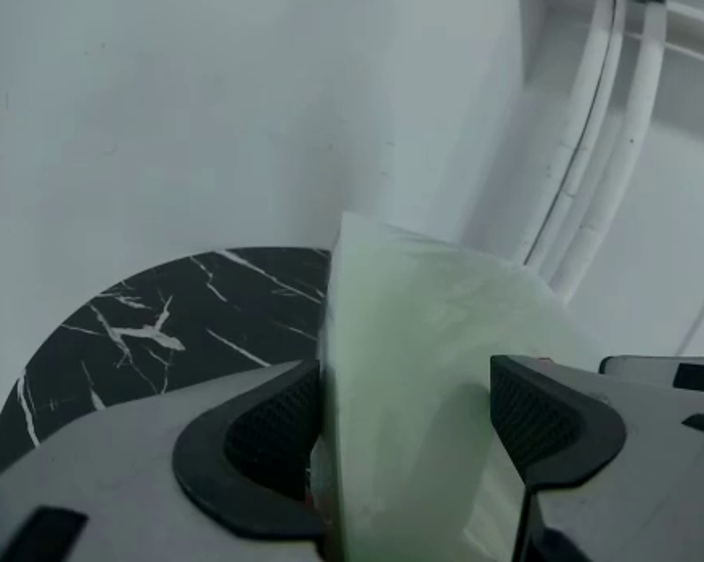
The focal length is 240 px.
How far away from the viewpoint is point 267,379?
7.3 centimetres

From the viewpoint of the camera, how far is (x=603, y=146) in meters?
0.425

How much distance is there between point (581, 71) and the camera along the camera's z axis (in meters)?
0.370

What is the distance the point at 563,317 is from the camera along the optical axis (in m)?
0.136

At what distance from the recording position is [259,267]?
41.3cm

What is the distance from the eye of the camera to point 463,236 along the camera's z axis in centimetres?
97.2

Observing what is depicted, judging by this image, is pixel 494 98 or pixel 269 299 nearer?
pixel 269 299

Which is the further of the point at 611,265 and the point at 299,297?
the point at 611,265

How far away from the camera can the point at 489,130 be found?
683 mm

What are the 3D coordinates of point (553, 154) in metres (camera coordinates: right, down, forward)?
(0.605, -0.373, 0.513)

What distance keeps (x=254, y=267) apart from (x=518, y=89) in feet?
3.719

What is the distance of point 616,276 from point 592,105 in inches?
23.94

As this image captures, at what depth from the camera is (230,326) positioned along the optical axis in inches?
11.23

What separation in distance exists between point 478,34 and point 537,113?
0.459 meters

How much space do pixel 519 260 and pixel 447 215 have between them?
307 mm

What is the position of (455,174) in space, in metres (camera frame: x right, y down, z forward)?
(0.343, -0.358, 0.711)

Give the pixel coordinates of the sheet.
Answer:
(410,313)

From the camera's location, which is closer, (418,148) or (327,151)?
(327,151)
